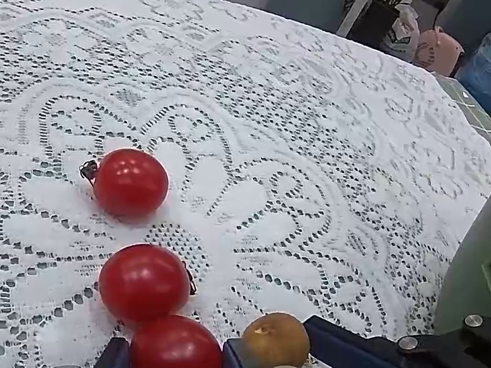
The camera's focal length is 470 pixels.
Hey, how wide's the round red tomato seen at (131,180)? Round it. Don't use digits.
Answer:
Three centimetres
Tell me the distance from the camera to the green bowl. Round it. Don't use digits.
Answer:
Seventeen centimetres
